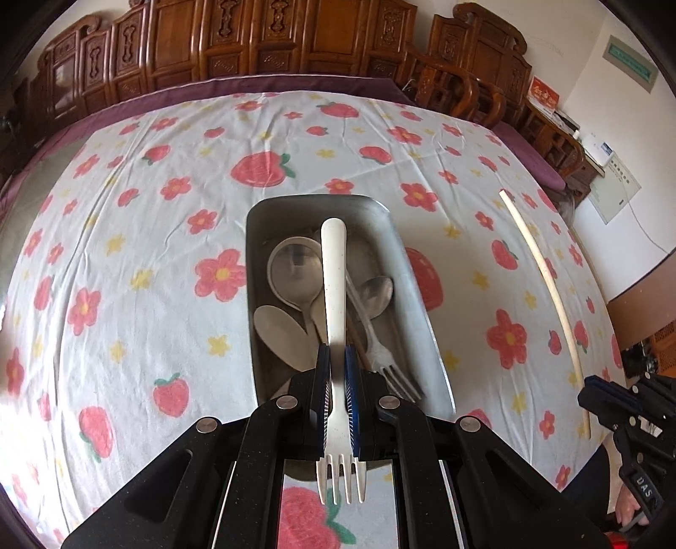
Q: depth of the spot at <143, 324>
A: 7.3 inches
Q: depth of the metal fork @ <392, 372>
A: 8.0 inches
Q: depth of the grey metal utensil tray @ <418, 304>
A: 7.2 inches
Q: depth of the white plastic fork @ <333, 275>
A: 4.7 inches
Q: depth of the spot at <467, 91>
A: 21.0 inches
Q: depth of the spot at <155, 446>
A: 5.5 inches
